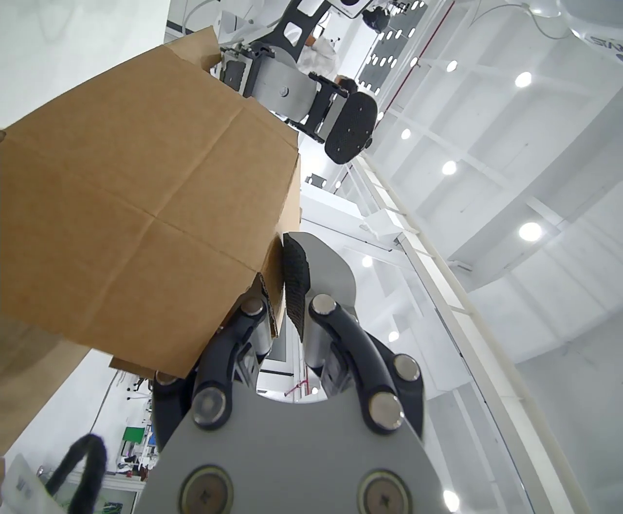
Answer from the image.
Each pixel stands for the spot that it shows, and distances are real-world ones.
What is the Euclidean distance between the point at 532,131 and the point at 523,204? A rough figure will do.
1.4 m

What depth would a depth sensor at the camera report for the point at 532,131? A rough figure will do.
3.9 m

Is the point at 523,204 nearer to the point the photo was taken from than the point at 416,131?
Yes

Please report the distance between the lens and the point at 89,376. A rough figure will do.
2.4 m

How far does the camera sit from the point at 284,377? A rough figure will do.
8.3 m

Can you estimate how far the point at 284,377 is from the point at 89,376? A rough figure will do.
6.9 m

